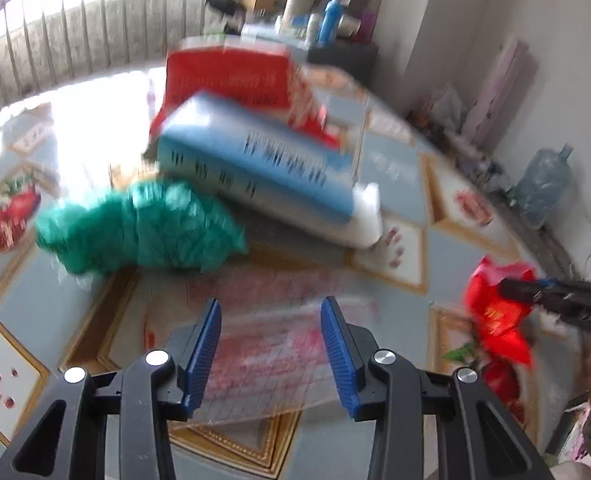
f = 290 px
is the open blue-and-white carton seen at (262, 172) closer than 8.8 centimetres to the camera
No
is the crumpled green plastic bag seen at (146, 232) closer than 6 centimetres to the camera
No
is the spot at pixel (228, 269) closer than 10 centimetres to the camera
No
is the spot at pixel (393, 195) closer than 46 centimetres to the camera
Yes
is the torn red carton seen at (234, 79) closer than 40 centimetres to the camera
Yes
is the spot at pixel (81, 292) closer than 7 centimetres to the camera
No
